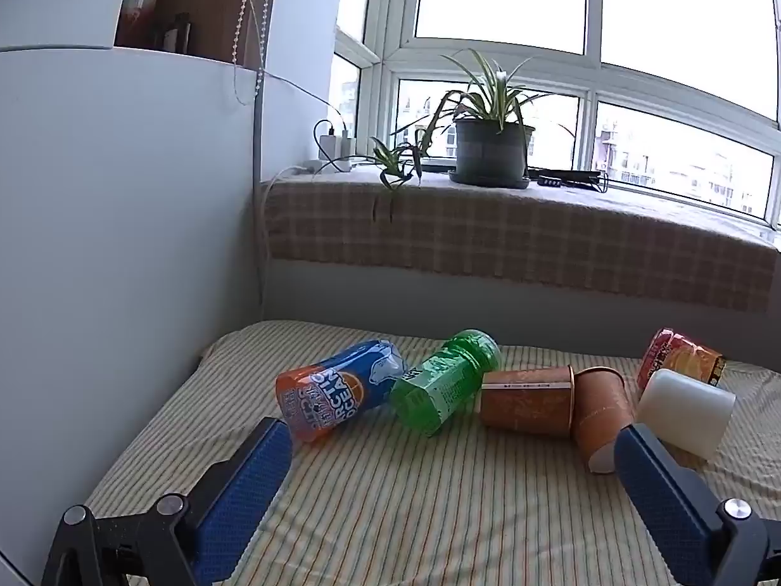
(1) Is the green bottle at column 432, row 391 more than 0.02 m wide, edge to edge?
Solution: Yes
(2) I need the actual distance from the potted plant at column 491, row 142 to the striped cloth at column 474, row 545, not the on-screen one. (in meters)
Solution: 0.587 m
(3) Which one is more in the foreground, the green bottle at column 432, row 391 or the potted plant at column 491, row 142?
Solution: The green bottle
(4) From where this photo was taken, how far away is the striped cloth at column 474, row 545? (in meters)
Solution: 0.244 m
